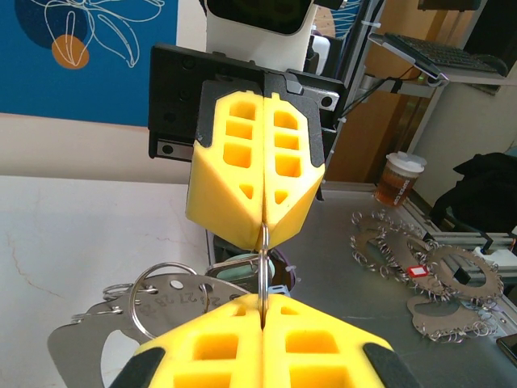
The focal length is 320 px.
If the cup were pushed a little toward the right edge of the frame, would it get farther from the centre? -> yes
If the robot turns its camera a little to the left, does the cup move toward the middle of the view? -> no
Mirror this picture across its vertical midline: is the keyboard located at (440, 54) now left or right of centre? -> left
